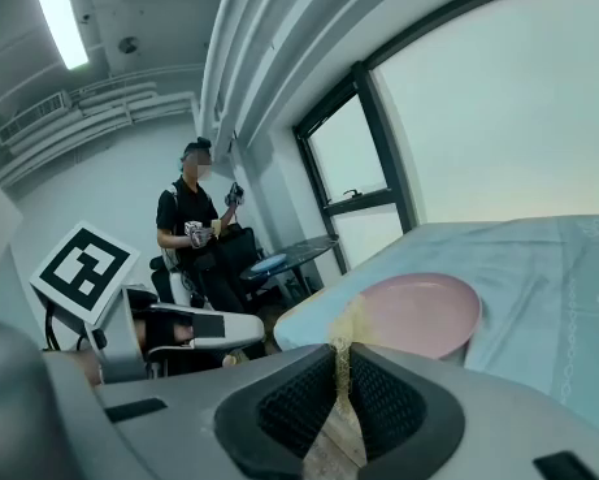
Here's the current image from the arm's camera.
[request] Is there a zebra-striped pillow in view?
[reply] no
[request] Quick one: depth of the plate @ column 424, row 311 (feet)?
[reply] ~1.0 feet
